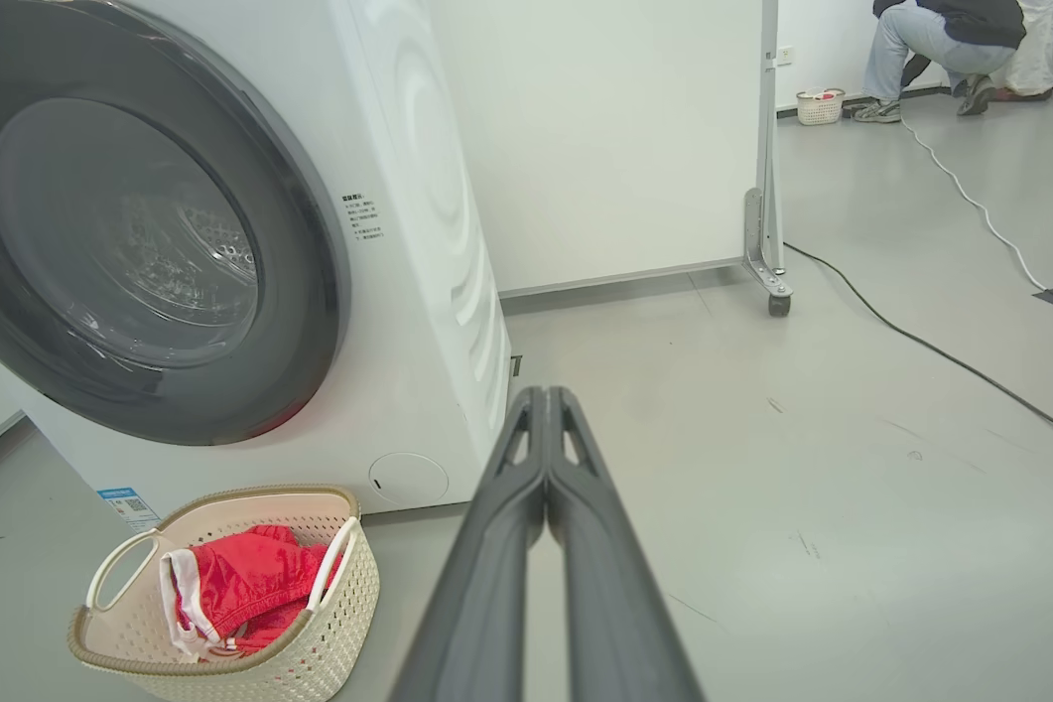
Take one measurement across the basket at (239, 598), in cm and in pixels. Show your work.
Actual size ≈ 30.4 cm
Edge pixels: (85, 598), (376, 598)
Size in pixels = 376 - 85 = 291 px
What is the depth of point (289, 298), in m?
0.49
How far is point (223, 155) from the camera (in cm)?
42.1
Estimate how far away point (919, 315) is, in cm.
86.2
